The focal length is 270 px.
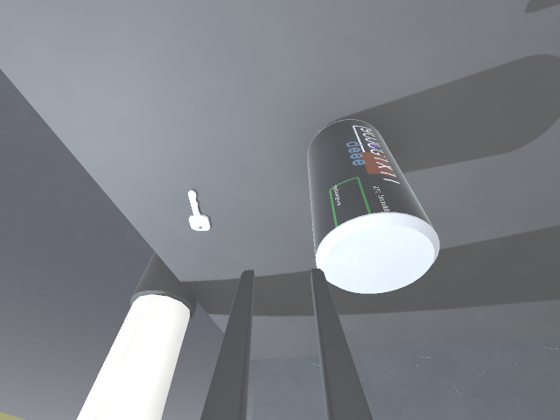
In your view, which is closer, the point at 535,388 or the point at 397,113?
the point at 397,113

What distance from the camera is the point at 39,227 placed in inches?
47.43

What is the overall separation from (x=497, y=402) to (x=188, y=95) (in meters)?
0.668

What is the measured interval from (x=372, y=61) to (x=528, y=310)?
435mm

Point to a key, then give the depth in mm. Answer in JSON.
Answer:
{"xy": [197, 217], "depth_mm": 292}

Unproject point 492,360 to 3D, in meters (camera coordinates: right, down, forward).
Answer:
(0.404, 0.286, 0.517)

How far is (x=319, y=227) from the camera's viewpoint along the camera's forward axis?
0.503 feet

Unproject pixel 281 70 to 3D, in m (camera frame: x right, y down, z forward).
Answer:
(0.001, -0.102, 0.198)

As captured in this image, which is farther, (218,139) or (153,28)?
(218,139)

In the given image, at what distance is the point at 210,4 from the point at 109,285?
1676 mm

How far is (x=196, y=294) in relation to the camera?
1.297 feet

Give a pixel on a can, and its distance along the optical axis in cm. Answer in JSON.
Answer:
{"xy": [365, 213], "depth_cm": 13.3}

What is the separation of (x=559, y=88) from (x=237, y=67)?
238 mm

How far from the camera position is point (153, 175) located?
0.262 metres

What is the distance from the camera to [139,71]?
0.202 meters

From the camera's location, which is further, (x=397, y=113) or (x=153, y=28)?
(x=397, y=113)

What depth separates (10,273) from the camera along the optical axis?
1443 millimetres

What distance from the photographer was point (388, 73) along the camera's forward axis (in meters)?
0.198

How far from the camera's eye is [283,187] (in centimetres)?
26.7
